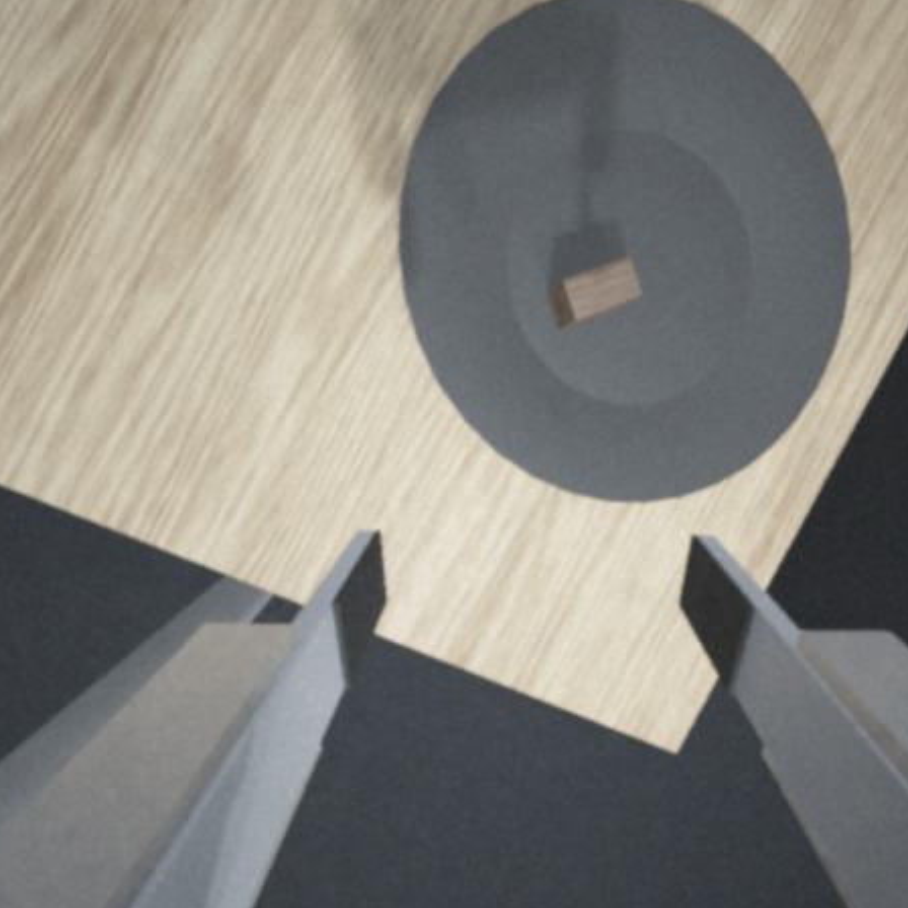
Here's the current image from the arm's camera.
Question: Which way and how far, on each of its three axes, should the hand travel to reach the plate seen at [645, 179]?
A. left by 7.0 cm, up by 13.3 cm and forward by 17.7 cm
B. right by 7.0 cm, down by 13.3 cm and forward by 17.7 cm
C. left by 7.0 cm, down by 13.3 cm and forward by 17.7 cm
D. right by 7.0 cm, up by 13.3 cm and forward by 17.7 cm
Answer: D

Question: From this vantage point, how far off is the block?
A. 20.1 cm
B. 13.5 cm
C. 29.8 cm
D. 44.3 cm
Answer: A

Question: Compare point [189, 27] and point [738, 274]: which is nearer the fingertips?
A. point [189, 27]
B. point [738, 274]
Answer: B

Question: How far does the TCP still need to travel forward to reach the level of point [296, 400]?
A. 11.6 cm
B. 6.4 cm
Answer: A

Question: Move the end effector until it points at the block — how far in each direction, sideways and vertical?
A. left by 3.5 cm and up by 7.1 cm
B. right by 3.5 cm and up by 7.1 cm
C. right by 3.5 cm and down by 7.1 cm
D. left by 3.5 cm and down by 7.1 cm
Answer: B

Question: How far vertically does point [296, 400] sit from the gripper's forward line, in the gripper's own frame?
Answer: Up by 1.9 cm

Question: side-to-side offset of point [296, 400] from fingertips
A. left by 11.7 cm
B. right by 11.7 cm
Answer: A

